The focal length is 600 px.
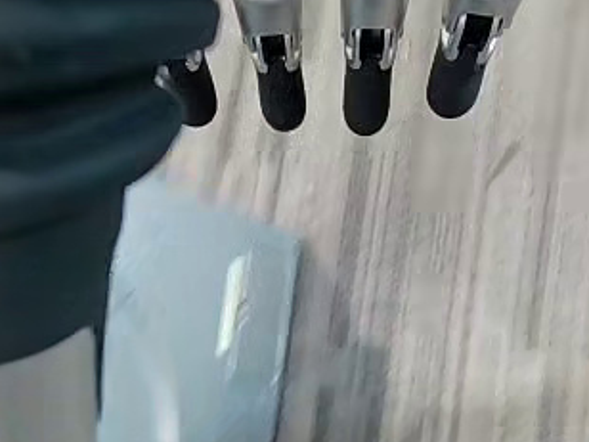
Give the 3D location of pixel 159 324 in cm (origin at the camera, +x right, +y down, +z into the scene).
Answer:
(-11.3, 8.7, 50.4)

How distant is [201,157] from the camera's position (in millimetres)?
869

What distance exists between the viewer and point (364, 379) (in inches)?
26.31

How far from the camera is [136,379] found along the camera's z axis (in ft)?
1.58

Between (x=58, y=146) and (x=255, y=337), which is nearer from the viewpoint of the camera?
(x=58, y=146)

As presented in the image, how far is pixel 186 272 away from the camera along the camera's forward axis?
53.5 cm

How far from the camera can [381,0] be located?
0.14m

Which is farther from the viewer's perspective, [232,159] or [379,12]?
[232,159]

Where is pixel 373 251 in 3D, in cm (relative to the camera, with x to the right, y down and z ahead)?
(9.3, 3.6, 70.0)

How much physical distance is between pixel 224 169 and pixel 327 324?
272 millimetres

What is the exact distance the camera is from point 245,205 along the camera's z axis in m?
0.81

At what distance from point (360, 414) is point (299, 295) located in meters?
0.16

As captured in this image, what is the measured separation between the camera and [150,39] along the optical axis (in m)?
0.07

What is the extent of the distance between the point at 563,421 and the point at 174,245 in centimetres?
40.6

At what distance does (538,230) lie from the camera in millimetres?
619

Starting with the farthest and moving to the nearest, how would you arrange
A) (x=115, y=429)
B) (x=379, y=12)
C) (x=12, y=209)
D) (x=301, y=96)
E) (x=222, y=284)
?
(x=222, y=284) → (x=115, y=429) → (x=301, y=96) → (x=379, y=12) → (x=12, y=209)

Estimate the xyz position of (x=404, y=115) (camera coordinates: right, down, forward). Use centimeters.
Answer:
(13.1, -12.4, 72.2)

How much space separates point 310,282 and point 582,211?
31.2 cm

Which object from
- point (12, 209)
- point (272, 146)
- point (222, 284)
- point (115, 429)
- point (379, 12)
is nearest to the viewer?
point (12, 209)

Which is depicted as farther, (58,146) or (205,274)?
(205,274)

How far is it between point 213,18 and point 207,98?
0.10 m

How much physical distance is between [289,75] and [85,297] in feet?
0.39

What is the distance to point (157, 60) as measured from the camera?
0.07 metres
